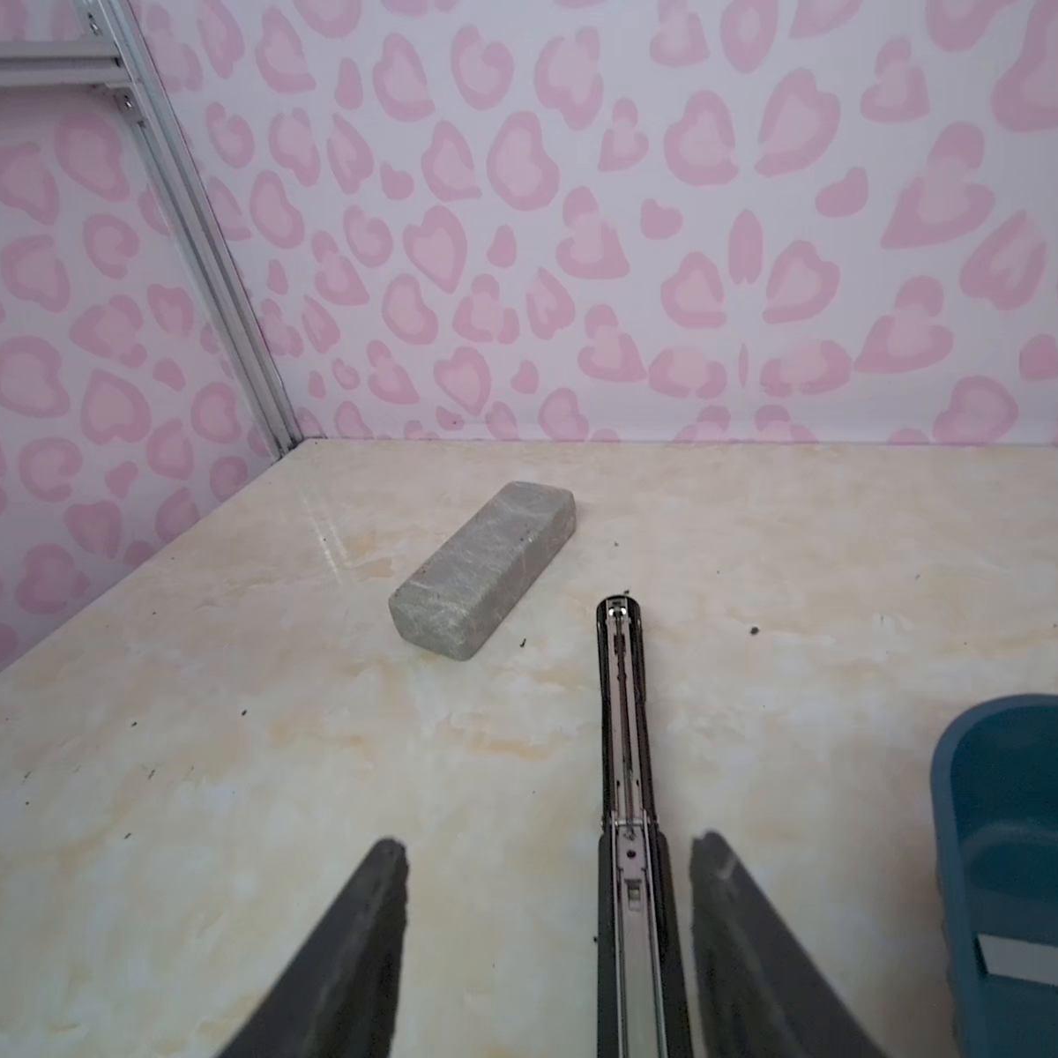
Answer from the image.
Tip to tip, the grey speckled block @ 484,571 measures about 16.4 centimeters.
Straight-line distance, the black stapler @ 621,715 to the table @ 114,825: 29.9 centimeters.
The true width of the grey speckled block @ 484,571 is 7.0 centimeters.
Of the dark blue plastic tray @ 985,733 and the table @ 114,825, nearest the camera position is the dark blue plastic tray.
